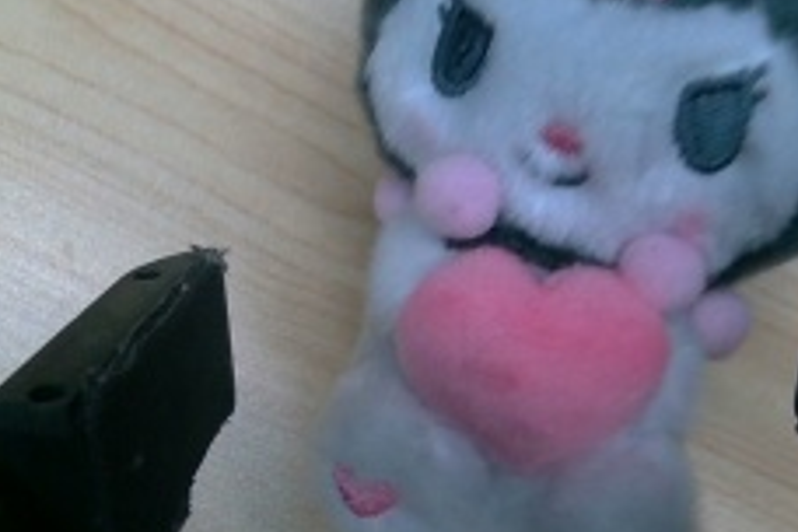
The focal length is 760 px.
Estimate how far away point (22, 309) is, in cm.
13.1
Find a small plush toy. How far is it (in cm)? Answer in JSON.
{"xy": [656, 12], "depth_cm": 8.4}
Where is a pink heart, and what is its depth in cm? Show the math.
Location: (530, 355)
Edges: (434, 272), (628, 422)
Size in pixels = sqrt((628 - 434)**2 + (422 - 272)**2) = 245 px
True size ~ 2.8 cm
Depth = focal length * true size / size in pixels = 760 * 2.8 / 245 = 8.7 cm
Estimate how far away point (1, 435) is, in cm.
6.3
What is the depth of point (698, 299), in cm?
9.9
